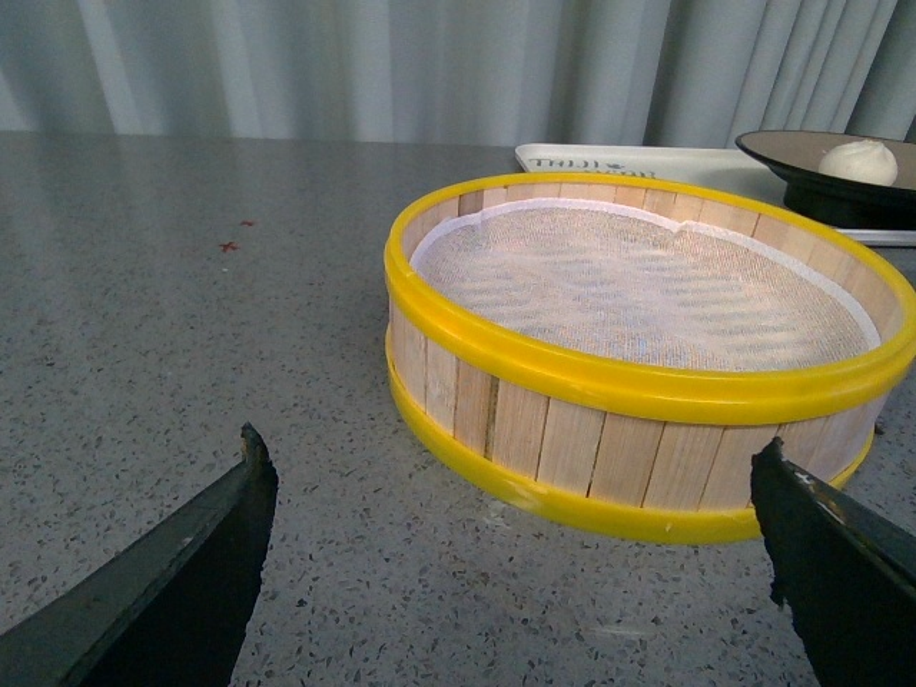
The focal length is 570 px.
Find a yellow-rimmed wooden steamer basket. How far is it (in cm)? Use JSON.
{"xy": [596, 442], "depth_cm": 17.9}
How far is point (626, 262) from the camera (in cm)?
33.3
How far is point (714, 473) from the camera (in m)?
0.18
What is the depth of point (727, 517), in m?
0.19
